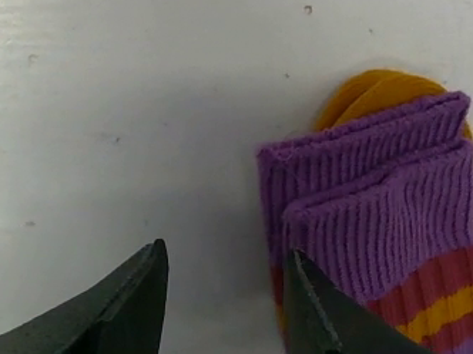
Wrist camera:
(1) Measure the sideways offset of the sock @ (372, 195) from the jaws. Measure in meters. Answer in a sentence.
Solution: Compared with the fingertips, the sock @ (372, 195) sits off to the side by 0.044 meters right.
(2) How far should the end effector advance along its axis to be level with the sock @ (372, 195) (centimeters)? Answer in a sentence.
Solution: Along where the gripper points, the separation between its tips and the sock @ (372, 195) is 2.7 centimeters.
